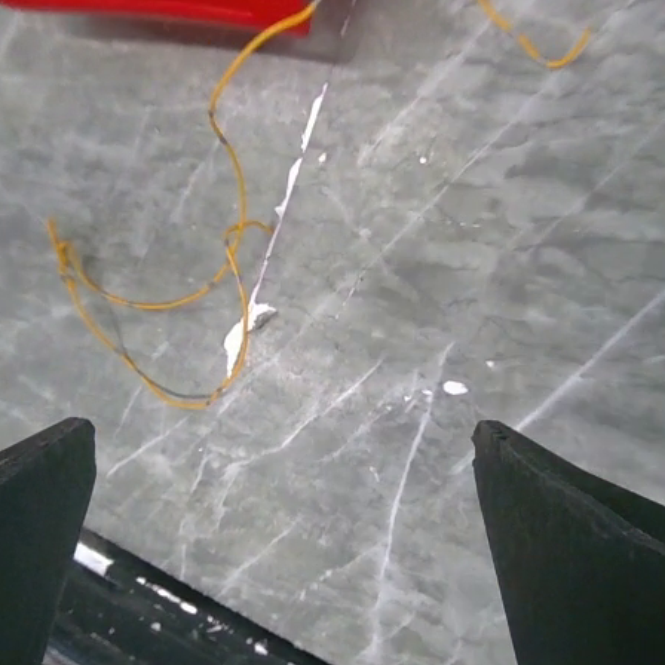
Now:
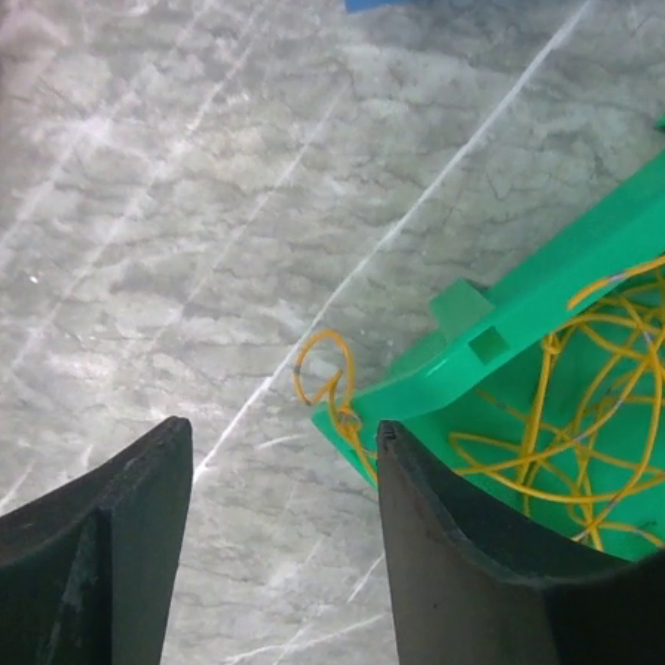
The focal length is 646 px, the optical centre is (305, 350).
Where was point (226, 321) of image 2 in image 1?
[636, 215]
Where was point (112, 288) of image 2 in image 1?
[508, 173]
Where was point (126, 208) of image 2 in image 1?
[542, 85]
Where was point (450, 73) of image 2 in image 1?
out of view
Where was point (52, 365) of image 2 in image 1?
[426, 253]
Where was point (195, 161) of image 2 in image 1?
[632, 33]
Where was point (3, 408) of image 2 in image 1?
[364, 296]
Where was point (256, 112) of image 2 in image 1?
out of view
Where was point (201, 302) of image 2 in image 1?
[609, 192]
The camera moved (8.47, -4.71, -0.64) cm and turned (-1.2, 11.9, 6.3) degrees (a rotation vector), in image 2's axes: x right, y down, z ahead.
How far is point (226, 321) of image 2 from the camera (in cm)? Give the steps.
In image 1: (636, 215)
Lens distortion: small
With the camera's turn undone = (636, 215) rotated by (1.2, -11.9, -6.3) degrees = (466, 186)
Disparity in x = 466 - 226 = 240 px
Pixels from centre = 466 - 305 = 161 px
Depth = (focal length × move right - pixels from centre × move ahead) / disparity = (646 × 8.47 - 161 × (-0.64)) / 240 = (5471.62 - (-103.04)) / 240 = 5574.66 / 240 = 23.2 cm
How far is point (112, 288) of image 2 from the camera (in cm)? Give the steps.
In image 1: (508, 173)
Lens distortion: small
With the camera's turn undone = (508, 173) rotated by (1.2, -11.9, -6.3) degrees = (348, 152)
Disparity in x = 348 - 112 = 236 px
Pixels from centre = 348 - 305 = 43 px
Depth = (focal length × move right - pixels from centre × move ahead) / disparity = (646 × 8.47 - 43 × (-0.64)) / 236 = (5471.62 - (-27.52)) / 236 = 5499.14 / 236 = 23.3 cm
